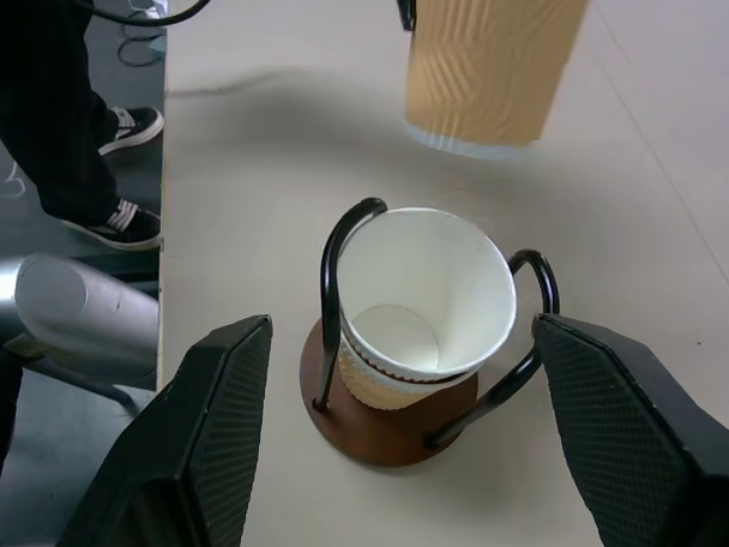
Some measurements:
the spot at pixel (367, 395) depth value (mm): 239
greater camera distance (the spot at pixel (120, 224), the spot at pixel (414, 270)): spot at pixel (120, 224)
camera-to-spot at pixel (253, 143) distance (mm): 355
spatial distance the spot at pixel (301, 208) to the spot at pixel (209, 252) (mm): 70
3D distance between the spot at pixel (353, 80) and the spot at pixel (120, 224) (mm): 884
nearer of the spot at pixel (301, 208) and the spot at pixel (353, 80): spot at pixel (301, 208)
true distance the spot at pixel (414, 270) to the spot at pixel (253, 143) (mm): 185
